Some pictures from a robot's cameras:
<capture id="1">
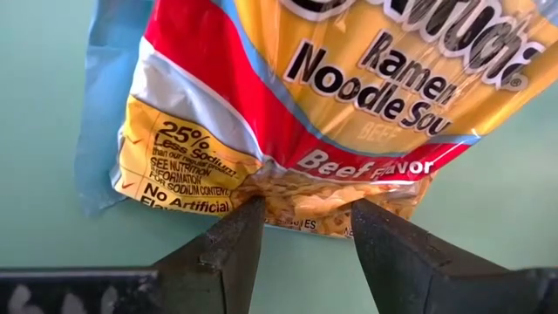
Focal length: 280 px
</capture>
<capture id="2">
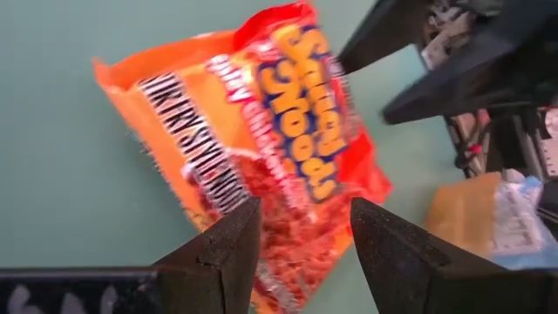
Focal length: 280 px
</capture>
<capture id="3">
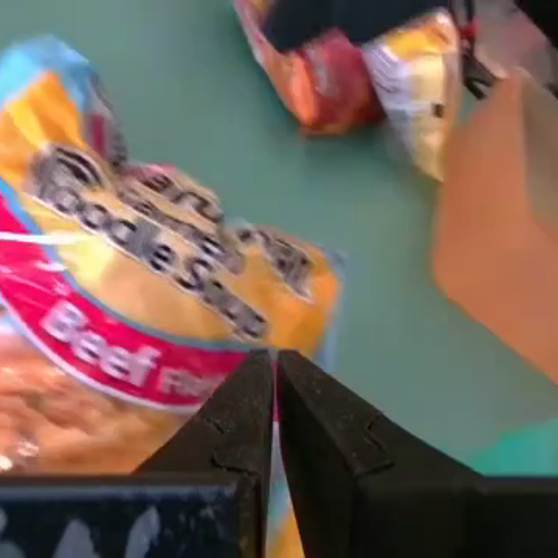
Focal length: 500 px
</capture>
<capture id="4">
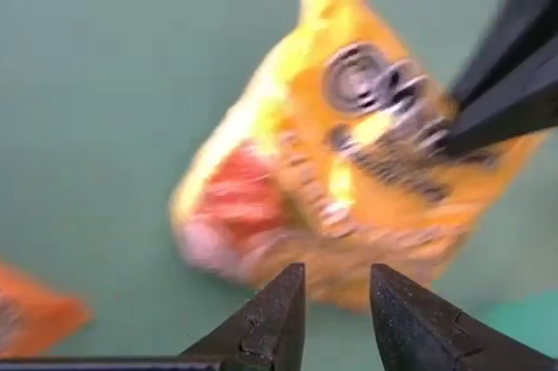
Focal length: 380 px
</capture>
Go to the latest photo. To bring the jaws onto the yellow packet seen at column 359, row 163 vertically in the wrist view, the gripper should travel 1 in up.
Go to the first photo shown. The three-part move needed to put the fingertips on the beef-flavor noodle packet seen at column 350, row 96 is 0 in right, 2 in up and 1 in back.
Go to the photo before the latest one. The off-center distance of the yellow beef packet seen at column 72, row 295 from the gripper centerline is 2 in left.
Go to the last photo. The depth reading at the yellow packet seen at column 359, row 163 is 5 in.
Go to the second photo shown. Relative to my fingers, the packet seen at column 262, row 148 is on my left.
